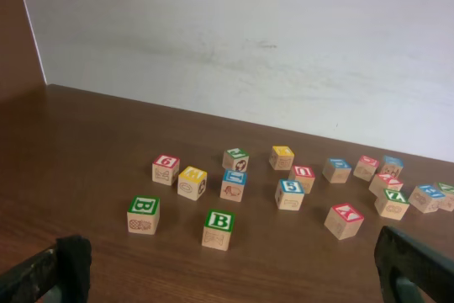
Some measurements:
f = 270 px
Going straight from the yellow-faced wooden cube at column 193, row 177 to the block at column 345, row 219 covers 8 inches.
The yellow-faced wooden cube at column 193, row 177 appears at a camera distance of 14 inches.
